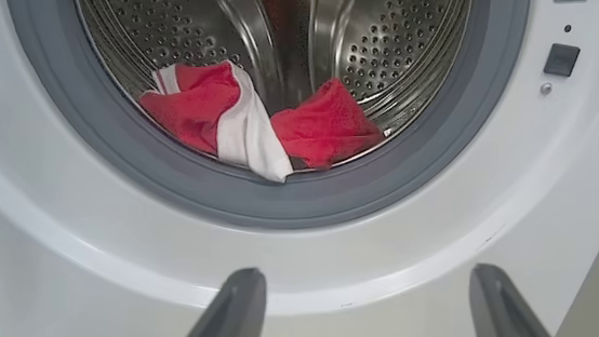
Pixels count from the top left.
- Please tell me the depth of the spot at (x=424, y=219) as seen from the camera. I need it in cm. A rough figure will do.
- Approx. 43 cm
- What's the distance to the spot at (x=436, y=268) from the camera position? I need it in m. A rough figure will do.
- Approx. 0.44 m
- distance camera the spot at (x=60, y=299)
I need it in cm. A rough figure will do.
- Approx. 43 cm
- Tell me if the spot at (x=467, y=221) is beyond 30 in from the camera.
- No
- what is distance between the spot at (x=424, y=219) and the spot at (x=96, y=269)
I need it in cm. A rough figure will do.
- Approx. 26 cm
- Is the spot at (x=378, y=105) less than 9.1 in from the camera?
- No
